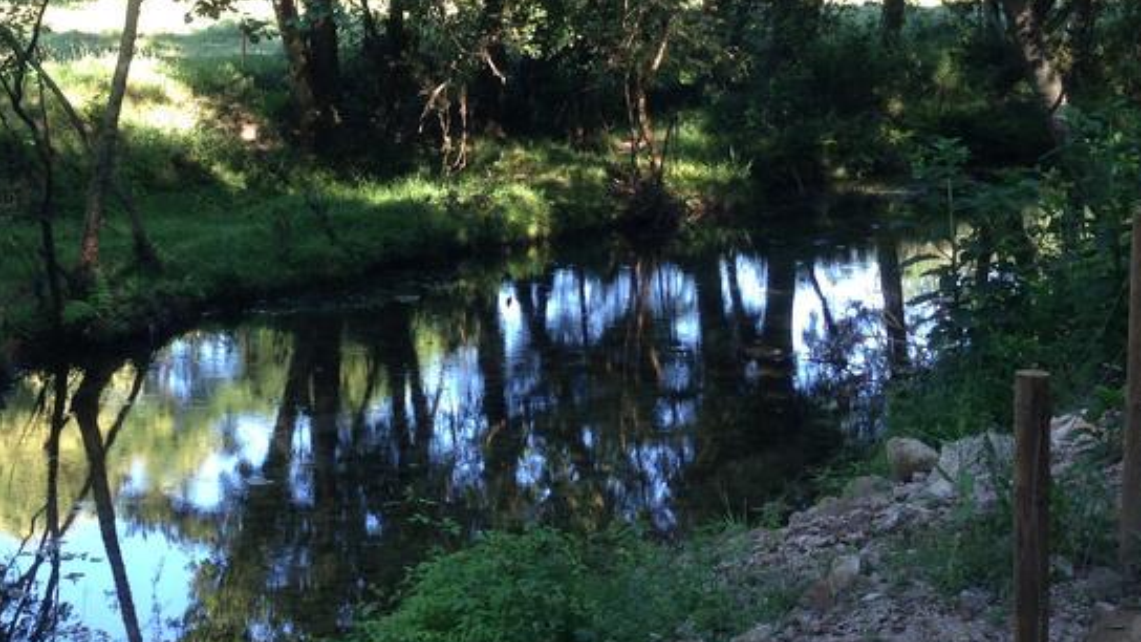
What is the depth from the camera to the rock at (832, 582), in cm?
793.4
